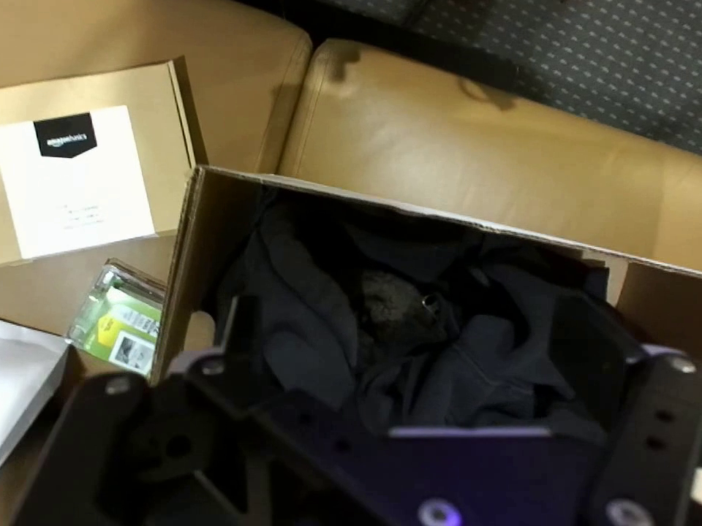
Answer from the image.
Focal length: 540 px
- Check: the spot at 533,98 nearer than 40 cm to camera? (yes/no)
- No.
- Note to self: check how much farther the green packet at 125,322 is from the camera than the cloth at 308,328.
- 19.3 cm.
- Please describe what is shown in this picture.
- A black gripper is positioned over an open cardboard box containing dark fabric, with other packages nearby and tan cushioned seating behind it.
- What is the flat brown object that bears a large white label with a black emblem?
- A cardboard package
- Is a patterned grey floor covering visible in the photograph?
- Yes, it is.
